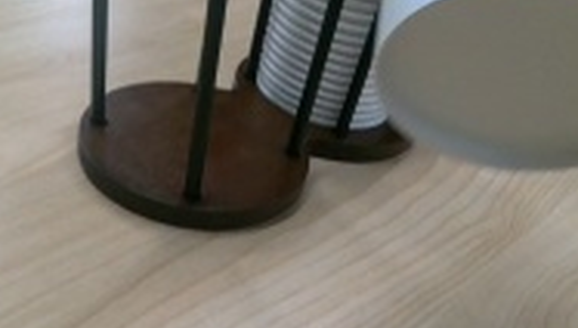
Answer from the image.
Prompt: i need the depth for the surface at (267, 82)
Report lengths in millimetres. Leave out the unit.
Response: 362

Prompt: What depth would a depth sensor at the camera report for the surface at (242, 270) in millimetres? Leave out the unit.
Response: 263

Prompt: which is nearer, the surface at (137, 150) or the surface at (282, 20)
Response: surface at (137, 150)

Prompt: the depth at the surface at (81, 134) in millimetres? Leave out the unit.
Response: 295

